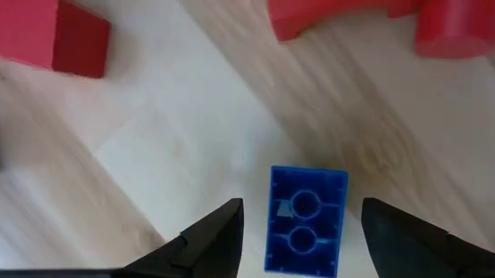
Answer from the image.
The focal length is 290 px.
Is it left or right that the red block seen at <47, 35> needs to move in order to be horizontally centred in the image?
right
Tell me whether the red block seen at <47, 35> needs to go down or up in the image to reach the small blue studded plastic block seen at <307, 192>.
down
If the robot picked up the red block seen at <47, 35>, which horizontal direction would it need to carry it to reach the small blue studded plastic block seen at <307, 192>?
right
